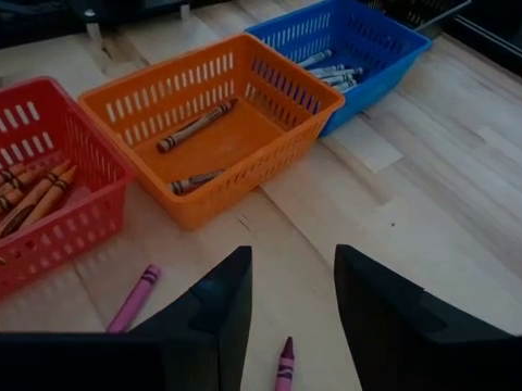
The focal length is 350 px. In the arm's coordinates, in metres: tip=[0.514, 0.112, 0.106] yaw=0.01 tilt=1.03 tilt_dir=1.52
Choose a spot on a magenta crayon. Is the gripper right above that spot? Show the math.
Magenta crayon: pixel (285, 364)
Going straight down, the gripper lands at: (261, 353)
Offset right in the image: about 0.013 m
Offset up in the image: about -0.006 m
Image right, in the arm's axes = (cos(yaw), sin(yaw)) = (cos(0.01), sin(0.01)) = (1.000, 0.010)
Image up, in the arm's axes = (-sin(yaw), cos(yaw)) = (-0.010, 1.000)
Move = offset right * image right + offset up * image up = 0.013 * (1.000, 0.010) + (-0.006) * (-0.010, 1.000) = (0.013, -0.006) m
New position = tip + move = (0.514, 0.112) + (0.013, -0.006) = (0.527, 0.106) m
Distance to move = sqrt(0.013^2 + (-0.006)^2) = 0.014 m
Lined up (within 0.02 m)? 0.014 < 0.02, so yes
